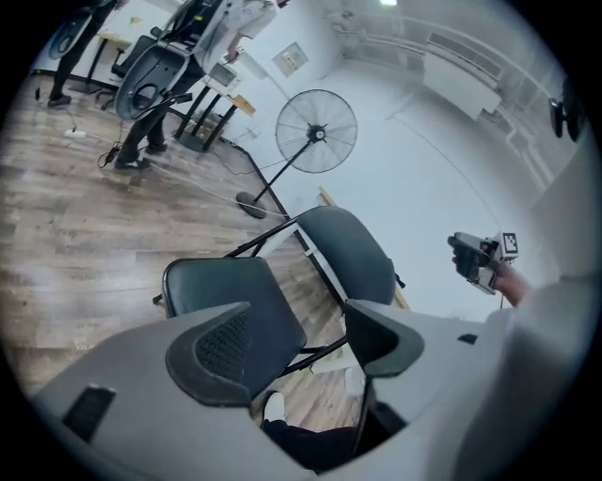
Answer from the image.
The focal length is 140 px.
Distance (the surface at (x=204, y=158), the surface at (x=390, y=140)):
2.41 meters
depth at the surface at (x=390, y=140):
1.47 meters
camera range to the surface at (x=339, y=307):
1.63 meters
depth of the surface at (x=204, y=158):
1.45 meters
